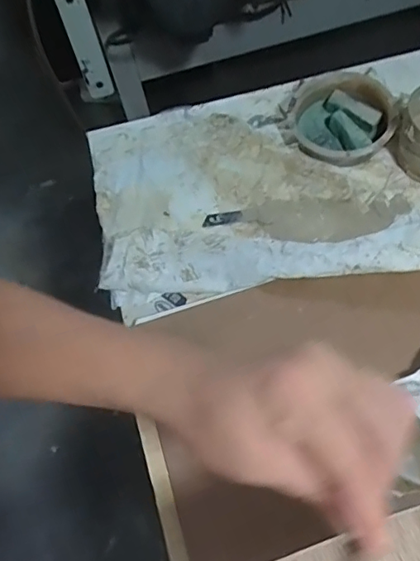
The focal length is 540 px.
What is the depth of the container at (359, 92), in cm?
65.4
